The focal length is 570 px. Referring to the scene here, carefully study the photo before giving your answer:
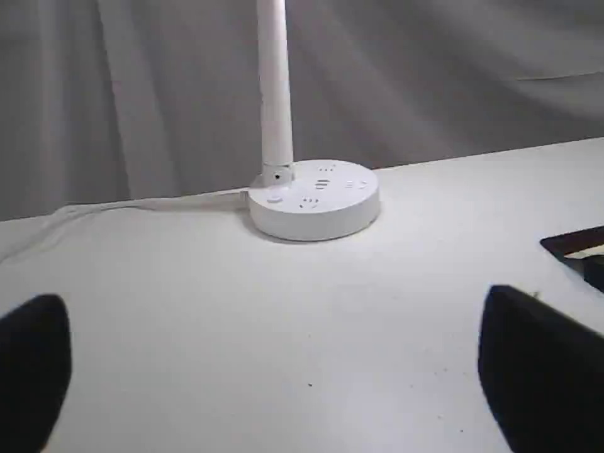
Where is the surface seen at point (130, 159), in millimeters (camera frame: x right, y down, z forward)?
(-421, -164, 1363)

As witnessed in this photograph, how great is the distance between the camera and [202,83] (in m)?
1.303

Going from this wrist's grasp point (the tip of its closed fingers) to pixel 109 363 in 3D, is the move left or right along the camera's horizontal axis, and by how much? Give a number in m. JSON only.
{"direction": "left", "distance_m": 0.141}

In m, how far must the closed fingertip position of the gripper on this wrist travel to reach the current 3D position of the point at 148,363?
0.334

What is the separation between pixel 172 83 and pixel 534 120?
0.942 meters

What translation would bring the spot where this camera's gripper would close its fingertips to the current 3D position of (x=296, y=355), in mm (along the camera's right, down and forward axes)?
(2, 72, 303)

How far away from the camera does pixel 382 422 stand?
0.367 m

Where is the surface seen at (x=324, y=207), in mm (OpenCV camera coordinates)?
(23, -19, 569)

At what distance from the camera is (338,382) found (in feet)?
1.306

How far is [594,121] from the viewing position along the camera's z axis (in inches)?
61.70

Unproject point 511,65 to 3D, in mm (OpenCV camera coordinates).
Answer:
(531, -411, 1469)

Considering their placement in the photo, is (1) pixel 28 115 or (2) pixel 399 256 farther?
(1) pixel 28 115

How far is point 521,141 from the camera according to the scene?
5.046 feet

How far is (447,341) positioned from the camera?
429 millimetres

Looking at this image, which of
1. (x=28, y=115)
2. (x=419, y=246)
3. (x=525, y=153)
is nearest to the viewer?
(x=419, y=246)

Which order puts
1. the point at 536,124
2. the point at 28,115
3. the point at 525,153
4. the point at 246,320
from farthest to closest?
the point at 536,124
the point at 28,115
the point at 525,153
the point at 246,320

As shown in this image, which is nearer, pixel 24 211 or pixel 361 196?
pixel 361 196

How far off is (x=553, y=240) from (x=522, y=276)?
68 millimetres

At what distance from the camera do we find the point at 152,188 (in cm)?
139.9

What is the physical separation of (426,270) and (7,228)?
47.8 cm

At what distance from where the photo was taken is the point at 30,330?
3.99 inches

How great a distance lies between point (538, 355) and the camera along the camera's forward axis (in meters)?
0.102

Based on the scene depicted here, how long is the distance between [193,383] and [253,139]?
39.86 inches

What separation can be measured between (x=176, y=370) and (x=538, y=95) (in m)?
1.373

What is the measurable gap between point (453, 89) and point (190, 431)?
1273mm

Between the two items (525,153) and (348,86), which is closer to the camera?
(525,153)

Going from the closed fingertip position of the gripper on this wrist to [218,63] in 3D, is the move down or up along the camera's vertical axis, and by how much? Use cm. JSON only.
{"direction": "up", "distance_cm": 40.1}
